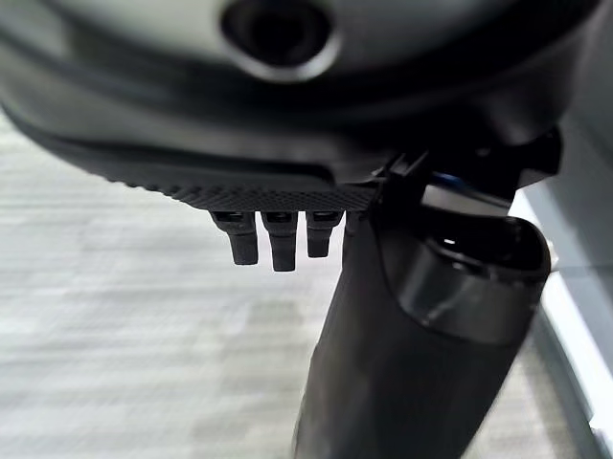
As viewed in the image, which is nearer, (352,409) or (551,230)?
(352,409)

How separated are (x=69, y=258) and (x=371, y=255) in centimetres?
72.8

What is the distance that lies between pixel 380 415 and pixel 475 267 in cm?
5.0

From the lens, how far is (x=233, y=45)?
44 millimetres

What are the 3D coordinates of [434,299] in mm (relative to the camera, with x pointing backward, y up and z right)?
(-68, -14, 27)

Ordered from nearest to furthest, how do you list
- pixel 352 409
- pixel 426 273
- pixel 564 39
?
pixel 564 39, pixel 426 273, pixel 352 409

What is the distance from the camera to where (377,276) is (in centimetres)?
7.9

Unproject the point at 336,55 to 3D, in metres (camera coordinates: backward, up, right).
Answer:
(-0.046, 0.029, 0.003)

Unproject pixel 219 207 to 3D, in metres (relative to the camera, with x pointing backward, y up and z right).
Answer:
(-0.094, 0.011, -0.033)

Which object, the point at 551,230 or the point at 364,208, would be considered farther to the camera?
the point at 551,230

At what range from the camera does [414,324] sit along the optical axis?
72 mm

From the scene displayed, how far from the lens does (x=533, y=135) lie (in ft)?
0.200

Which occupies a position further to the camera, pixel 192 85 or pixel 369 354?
pixel 369 354

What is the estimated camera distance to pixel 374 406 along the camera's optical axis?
0.083 m

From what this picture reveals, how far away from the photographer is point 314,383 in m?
0.108

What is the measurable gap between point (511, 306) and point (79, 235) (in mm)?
773

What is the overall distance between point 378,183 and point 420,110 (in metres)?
0.024

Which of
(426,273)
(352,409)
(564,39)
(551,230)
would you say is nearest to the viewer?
(564,39)

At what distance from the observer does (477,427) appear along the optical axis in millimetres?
76

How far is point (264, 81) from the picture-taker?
4.8cm

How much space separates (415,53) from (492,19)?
12 millimetres

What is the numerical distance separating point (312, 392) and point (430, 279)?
0.223 feet

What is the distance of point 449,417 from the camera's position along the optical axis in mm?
74
